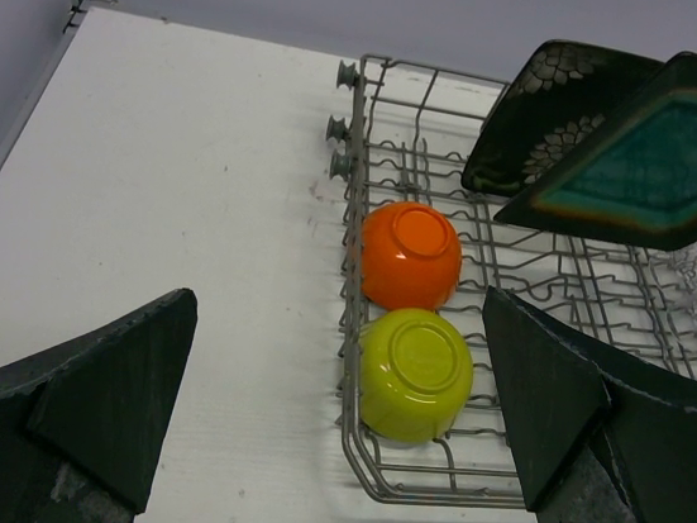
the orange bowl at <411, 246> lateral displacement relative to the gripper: 54 mm right.
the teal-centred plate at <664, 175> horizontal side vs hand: Right.
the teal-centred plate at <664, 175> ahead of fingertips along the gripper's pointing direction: 210 mm.
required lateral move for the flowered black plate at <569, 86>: Right.
